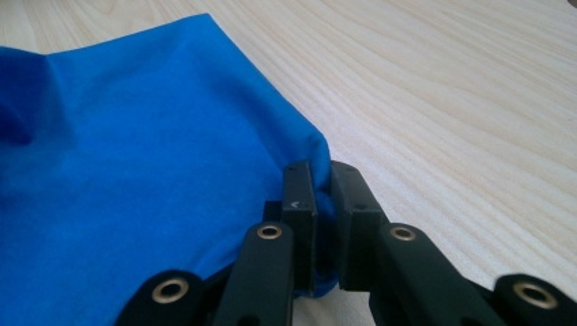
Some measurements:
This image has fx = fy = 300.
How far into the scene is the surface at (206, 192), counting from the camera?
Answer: 10 cm.
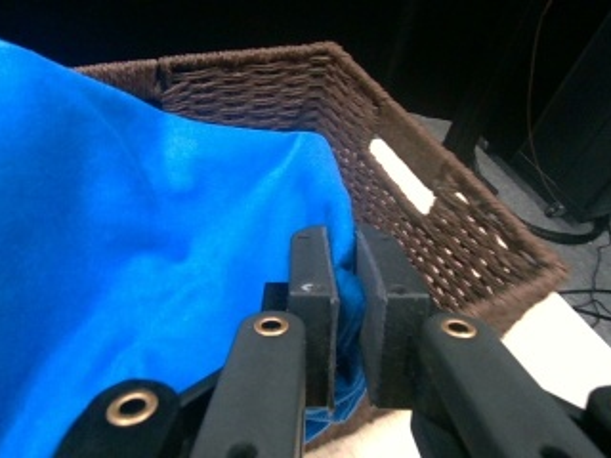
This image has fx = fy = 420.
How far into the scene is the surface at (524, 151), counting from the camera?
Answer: 141 cm.
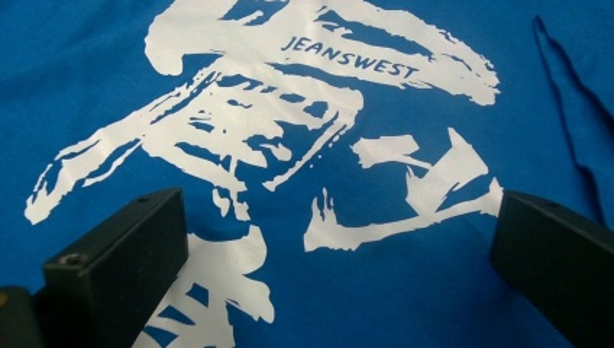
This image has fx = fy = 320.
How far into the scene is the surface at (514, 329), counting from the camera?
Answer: 8 cm.
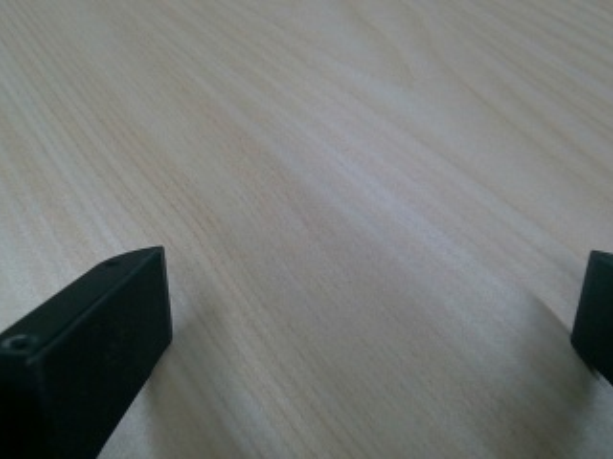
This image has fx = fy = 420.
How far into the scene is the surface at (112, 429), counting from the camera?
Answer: 7 cm.
